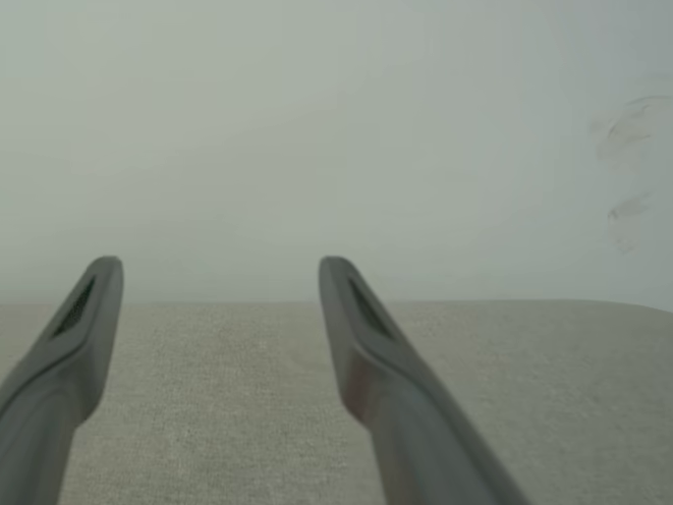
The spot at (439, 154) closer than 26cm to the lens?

No

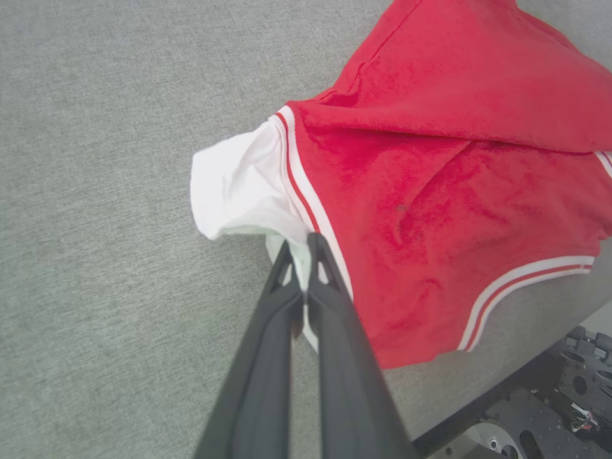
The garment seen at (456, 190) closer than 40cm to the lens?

Yes

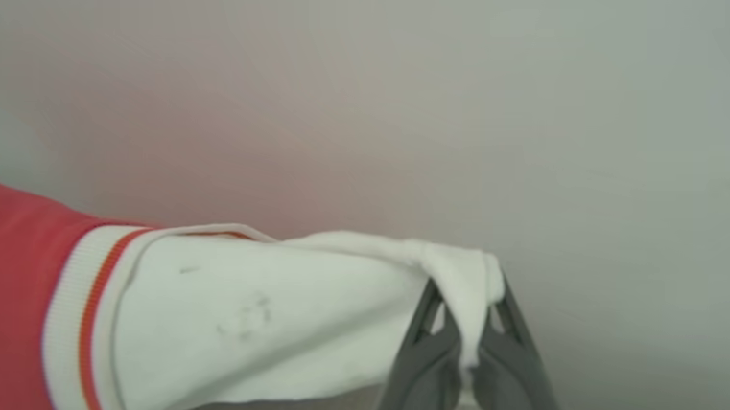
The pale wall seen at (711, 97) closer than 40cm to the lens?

Yes

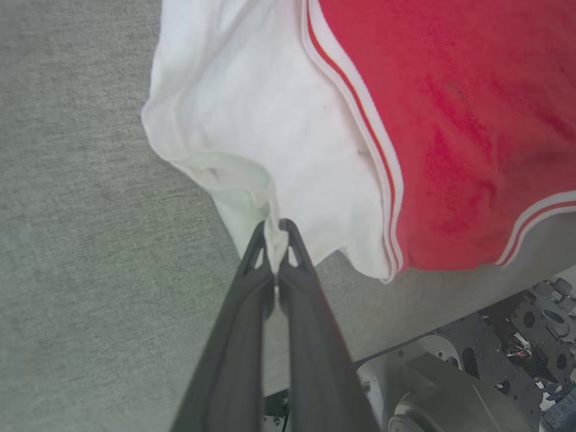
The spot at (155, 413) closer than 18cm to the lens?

Yes

